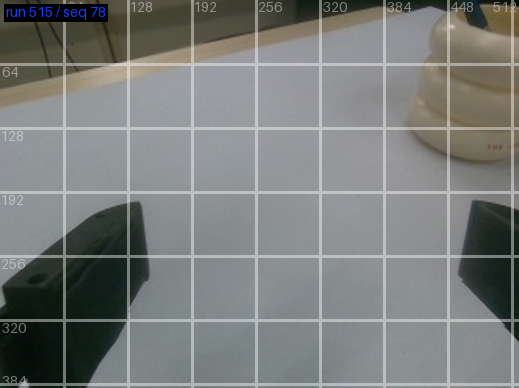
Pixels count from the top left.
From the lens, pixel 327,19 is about sixty-two centimetres away.
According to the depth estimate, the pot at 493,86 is twenty-four centimetres from the camera.
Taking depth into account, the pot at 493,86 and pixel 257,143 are eighteen centimetres apart.
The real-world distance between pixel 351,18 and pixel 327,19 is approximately four centimetres.
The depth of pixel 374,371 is seventeen centimetres.
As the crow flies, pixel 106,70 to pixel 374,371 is forty-six centimetres.
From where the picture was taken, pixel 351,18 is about sixty-two centimetres away.
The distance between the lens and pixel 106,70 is forty-seven centimetres.
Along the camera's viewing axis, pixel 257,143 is thirty-one centimetres out.
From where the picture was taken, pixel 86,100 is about thirty-six centimetres away.
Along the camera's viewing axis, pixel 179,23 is one hundred fifty-three centimetres out.
